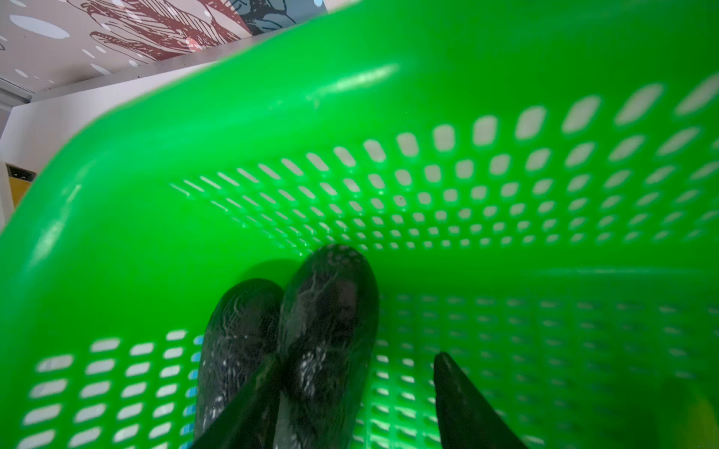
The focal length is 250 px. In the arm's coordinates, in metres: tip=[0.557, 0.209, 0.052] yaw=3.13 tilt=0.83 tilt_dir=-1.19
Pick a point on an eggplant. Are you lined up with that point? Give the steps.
Eggplant: pixel (331, 303)
Where the gripper would land, going straight down: (359, 365)
Offset right in the picture ~ -0.002 m
Offset up in the picture ~ 0.021 m
Picture right, in the arm's axes = (cos(yaw), sin(yaw)) = (cos(3.13), sin(3.13)) = (-1.000, 0.012)
Picture up, in the arm's axes = (-sin(yaw), cos(yaw)) = (-0.012, -1.000)
Move = offset right * picture right + offset up * picture up = -0.002 * (-1.000, 0.012) + 0.021 * (-0.012, -1.000) = (0.002, -0.021) m
Target = tip + move = (0.557, 0.209) + (0.002, -0.021) = (0.559, 0.188) m
Length of the move = sqrt(0.002**2 + (-0.021)**2) = 0.021 m
Lined up (within 0.02 m)? 0.021 >= 0.02, so no
